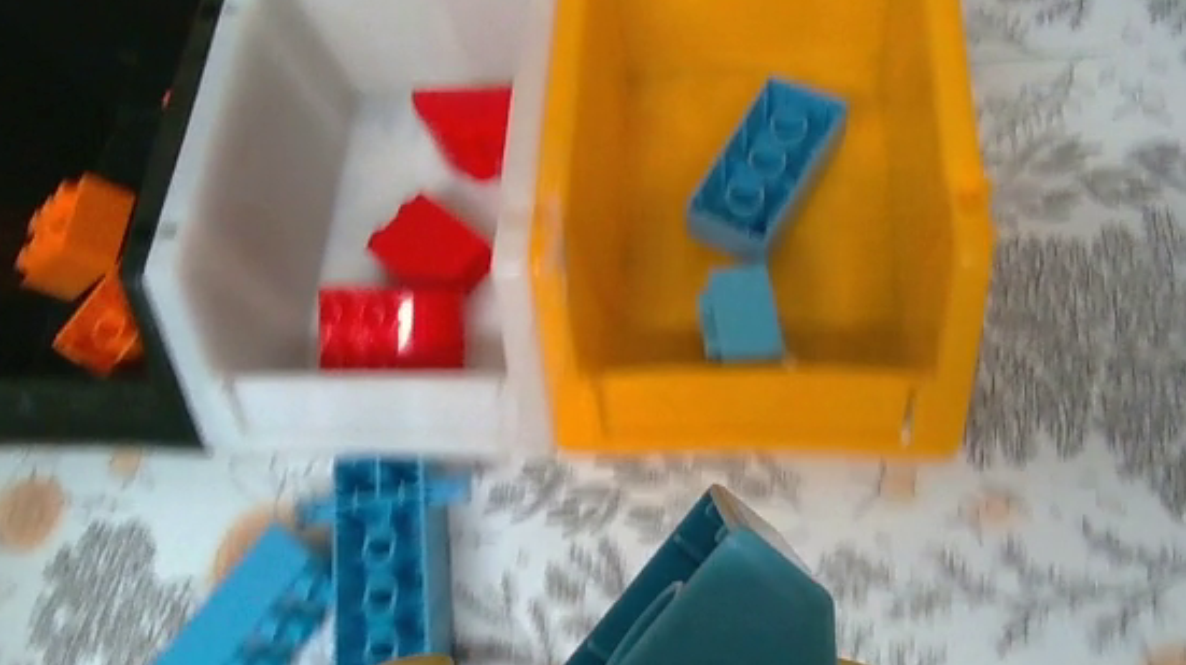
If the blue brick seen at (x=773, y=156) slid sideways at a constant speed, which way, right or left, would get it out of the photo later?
Left
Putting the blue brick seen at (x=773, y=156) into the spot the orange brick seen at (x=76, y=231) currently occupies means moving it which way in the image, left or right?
Left
